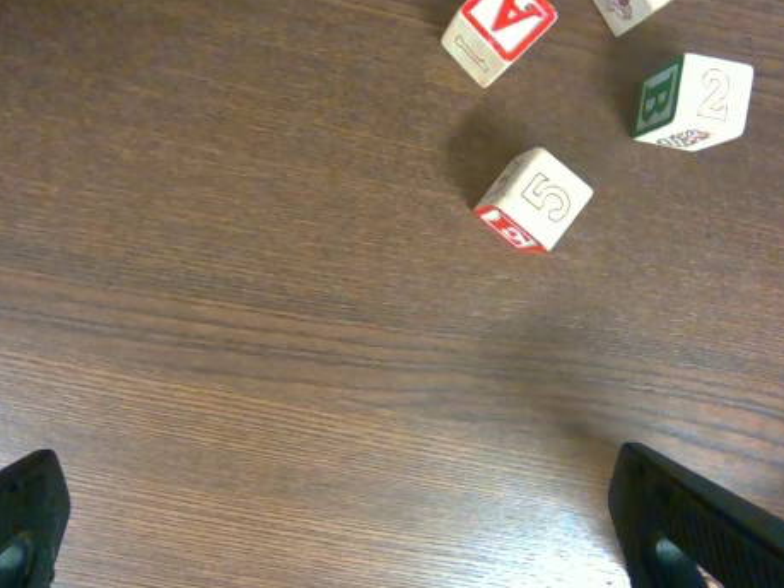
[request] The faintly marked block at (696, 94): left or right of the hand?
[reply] Right.
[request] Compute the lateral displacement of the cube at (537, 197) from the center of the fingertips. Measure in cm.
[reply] Right: 7.7 cm.
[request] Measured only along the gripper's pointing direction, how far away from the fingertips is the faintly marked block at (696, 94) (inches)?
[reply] Approximately 6.5 in.
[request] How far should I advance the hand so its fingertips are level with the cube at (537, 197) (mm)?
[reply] Approximately 141 mm.
